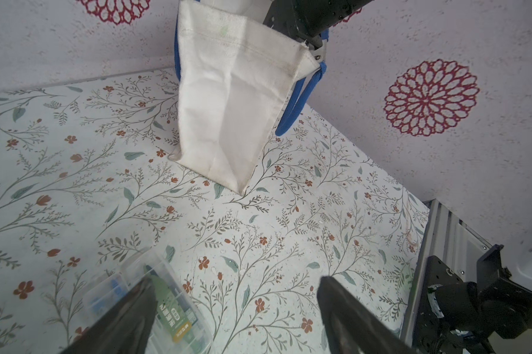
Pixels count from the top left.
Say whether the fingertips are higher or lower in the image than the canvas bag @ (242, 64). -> Lower.
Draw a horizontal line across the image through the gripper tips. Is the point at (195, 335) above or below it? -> Below.
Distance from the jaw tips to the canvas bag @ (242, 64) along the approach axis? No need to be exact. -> 19 cm.
